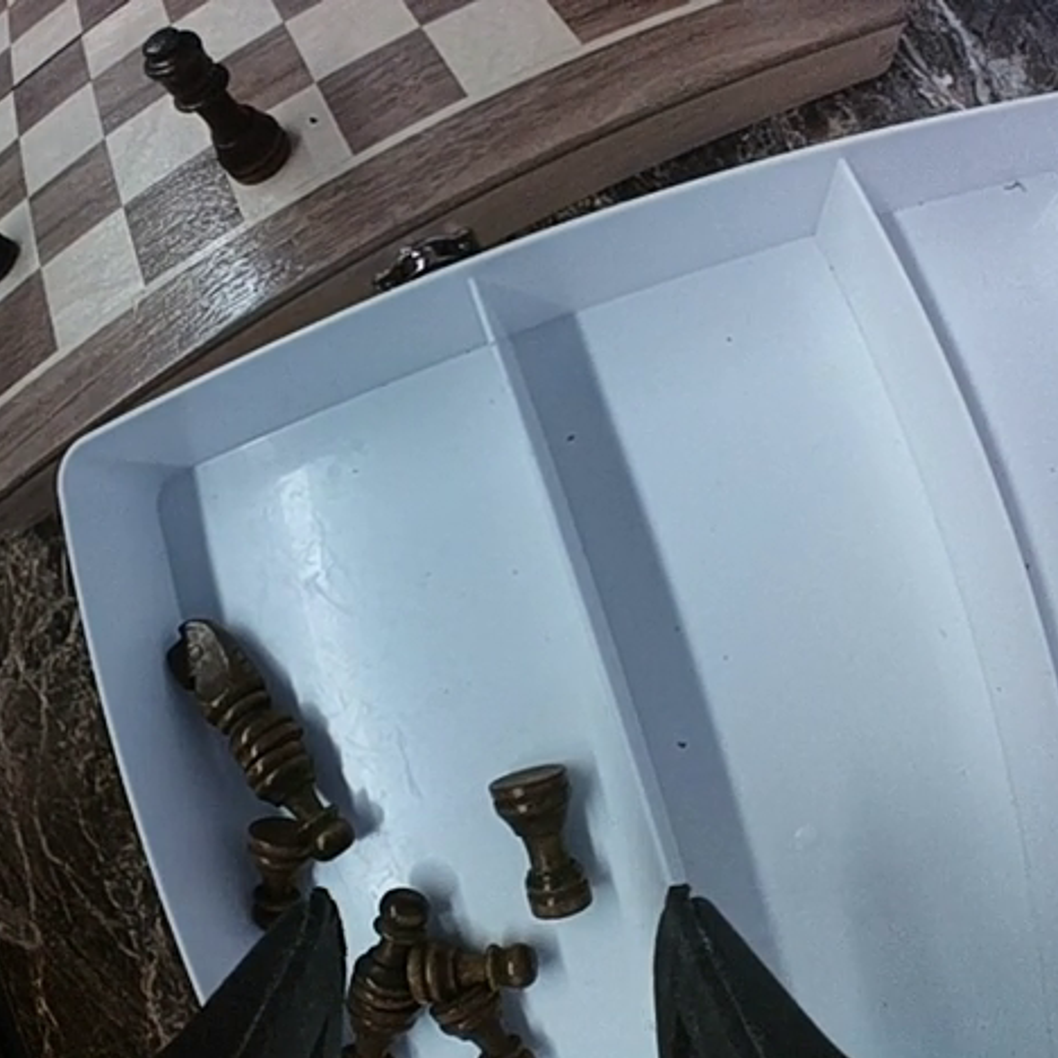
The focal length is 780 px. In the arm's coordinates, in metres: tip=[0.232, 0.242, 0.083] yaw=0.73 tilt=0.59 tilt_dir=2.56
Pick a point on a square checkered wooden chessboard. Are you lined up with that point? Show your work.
Square checkered wooden chessboard: pixel (73, 159)
Going straight down, the gripper lands at: (550, 833)
Offset right in the picture ≈ -0.134 m
Offset up in the picture ≈ 0.175 m
Picture right, in the arm's axes = (cos(yaw), sin(yaw)) = (cos(0.73), sin(0.73)) = (0.745, 0.667)
Picture up, in the arm's axes = (-sin(yaw), cos(yaw)) = (-0.667, 0.745)
Move = offset right * picture right + offset up * picture up = -0.134 * (0.745, 0.667) + 0.175 * (-0.667, 0.745) = (-0.217, 0.041) m
New position = tip + move = (0.232, 0.242) + (-0.217, 0.041) = (0.015, 0.283) m
Distance to move = sqrt((-0.217)^2 + 0.041^2) = 0.221 m
Lined up (within 0.02 m)? 0.221 >= 0.02, so no
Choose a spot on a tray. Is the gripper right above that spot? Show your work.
Tray: pixel (792, 496)
Going straight down, the gripper lands at: (550, 833)
Offset right in the picture ≈ 0.052 m
Offset up in the picture ≈ 0.070 m
Picture right, in the arm's axes = (cos(yaw), sin(yaw)) = (cos(0.73), sin(0.73)) = (0.745, 0.667)
Picture up, in the arm's axes = (-sin(yaw), cos(yaw)) = (-0.667, 0.745)
Move = offset right * picture right + offset up * picture up = 0.052 * (0.745, 0.667) + 0.070 * (-0.667, 0.745) = (-0.008, 0.087) m
New position = tip + move = (0.232, 0.242) + (-0.008, 0.087) = (0.224, 0.329) m
Distance to move = sqrt((-0.008)^2 + 0.087^2) = 0.087 m
Lined up (within 0.02 m)? 0.087 >= 0.02, so no
